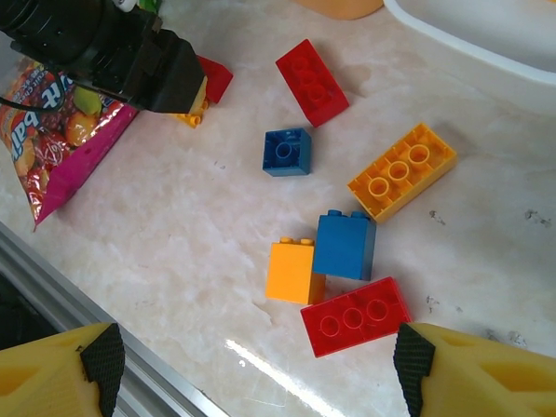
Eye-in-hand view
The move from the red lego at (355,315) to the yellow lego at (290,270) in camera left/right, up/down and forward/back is 39 mm to the left, 25 mm up and 17 mm forward.
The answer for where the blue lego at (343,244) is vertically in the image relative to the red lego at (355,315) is up.
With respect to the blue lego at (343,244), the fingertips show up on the left side of the frame.
